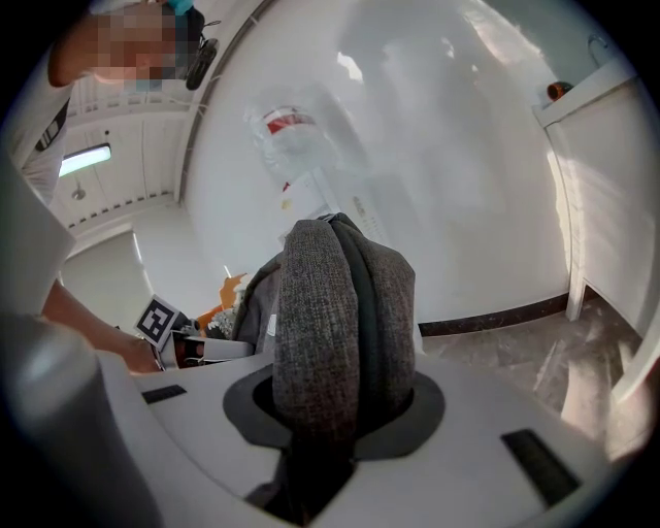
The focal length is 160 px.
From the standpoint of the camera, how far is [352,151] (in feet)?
1.784

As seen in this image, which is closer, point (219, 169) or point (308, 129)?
point (308, 129)

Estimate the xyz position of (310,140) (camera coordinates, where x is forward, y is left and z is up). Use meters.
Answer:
(0.417, 0.072, 0.394)

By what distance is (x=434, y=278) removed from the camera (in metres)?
0.570

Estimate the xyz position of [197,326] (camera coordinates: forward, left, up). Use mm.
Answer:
(220, 247, -111)

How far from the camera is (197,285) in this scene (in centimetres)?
201.1

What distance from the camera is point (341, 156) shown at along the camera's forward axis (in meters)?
0.572

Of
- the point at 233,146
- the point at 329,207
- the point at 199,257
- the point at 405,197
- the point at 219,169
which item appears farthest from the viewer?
the point at 199,257

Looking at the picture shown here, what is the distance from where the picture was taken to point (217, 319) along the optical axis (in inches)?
23.06

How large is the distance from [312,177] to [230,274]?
1.836 metres

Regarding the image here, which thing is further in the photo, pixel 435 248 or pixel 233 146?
pixel 233 146

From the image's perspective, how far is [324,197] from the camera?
36.7 centimetres

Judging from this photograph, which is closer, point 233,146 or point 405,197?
point 405,197

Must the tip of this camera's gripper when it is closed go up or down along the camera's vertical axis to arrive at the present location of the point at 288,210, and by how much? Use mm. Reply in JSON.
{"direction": "up", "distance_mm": 214}

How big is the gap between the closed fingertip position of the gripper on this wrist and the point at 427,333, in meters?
0.805

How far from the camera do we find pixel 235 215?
1.197 m

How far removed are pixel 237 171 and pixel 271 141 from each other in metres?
0.850

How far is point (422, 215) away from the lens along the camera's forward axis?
51.1 cm

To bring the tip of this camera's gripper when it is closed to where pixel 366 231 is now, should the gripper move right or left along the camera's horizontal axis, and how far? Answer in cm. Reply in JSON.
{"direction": "right", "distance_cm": 10.4}

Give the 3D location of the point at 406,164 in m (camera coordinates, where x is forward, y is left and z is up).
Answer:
(0.468, -0.257, 0.356)

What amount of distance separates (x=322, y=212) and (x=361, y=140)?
392 mm

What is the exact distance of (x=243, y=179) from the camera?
98.5cm

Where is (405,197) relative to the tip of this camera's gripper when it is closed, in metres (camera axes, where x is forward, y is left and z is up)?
(0.411, -0.270, 0.301)

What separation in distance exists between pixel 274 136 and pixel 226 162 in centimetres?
106.3

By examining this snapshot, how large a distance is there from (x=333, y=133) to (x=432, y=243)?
60.5 centimetres

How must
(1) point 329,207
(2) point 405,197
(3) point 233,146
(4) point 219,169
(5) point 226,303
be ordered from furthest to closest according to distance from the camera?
(5) point 226,303 → (4) point 219,169 → (3) point 233,146 → (2) point 405,197 → (1) point 329,207

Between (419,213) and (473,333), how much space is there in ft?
2.000
